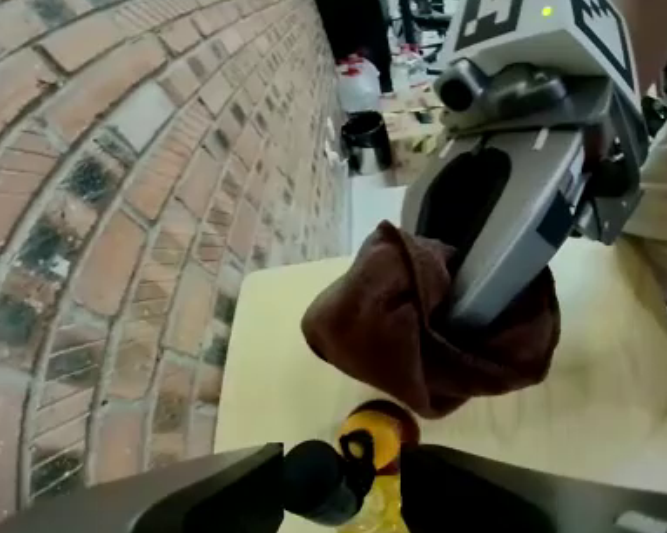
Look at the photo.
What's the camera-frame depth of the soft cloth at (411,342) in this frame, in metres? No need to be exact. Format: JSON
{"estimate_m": 0.09}
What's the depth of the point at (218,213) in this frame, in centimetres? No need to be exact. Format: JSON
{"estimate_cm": 41}
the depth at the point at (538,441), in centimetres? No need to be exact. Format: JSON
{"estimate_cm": 18}
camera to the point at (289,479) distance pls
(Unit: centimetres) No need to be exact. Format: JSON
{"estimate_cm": 8}
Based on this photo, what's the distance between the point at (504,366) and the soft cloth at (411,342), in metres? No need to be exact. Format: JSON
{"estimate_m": 0.05}
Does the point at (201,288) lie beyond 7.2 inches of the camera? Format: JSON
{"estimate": true}
